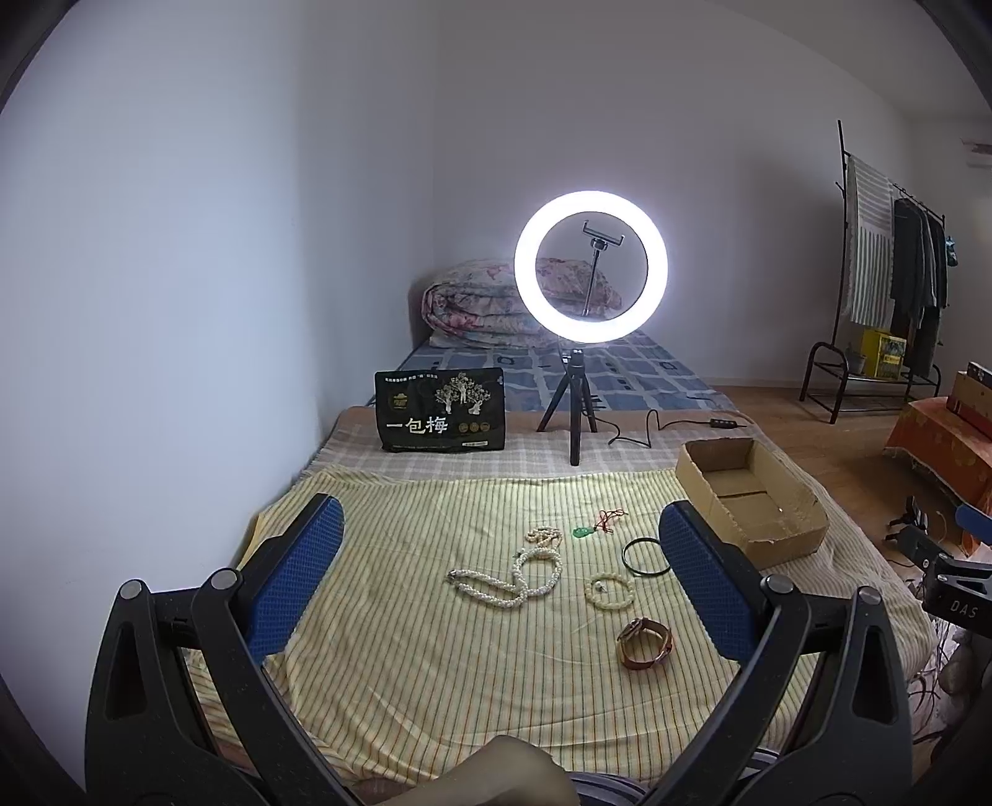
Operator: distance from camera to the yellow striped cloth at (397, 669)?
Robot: About 289 millimeters from the camera.
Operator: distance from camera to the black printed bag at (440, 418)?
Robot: About 680 millimeters from the camera.
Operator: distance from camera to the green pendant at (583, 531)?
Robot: About 488 millimeters from the camera.
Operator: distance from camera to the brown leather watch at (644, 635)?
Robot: About 321 millimeters from the camera.
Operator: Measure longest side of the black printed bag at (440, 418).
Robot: About 234 millimeters.
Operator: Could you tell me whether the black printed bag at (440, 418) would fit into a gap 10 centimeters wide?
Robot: no
